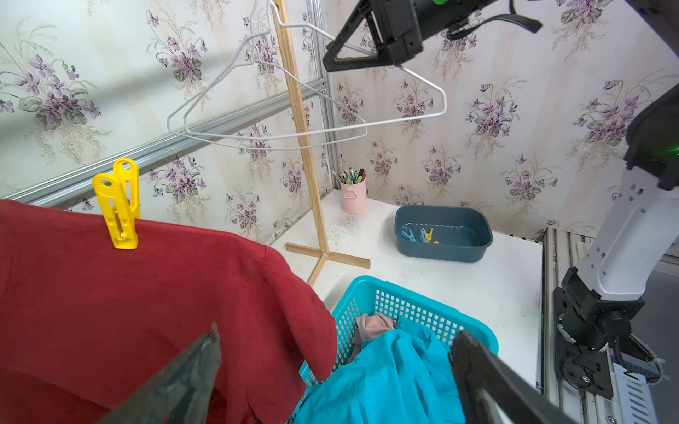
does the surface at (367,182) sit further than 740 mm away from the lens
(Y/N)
Y.
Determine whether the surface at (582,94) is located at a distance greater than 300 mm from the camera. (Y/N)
Y.
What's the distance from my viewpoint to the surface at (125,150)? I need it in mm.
464 mm.
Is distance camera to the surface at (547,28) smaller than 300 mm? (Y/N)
N.
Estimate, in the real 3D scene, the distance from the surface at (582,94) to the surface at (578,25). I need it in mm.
132 mm.
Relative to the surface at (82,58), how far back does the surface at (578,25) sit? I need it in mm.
89 mm.
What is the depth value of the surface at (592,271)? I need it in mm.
383 mm.
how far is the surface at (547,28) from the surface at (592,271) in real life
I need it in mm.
476 mm.
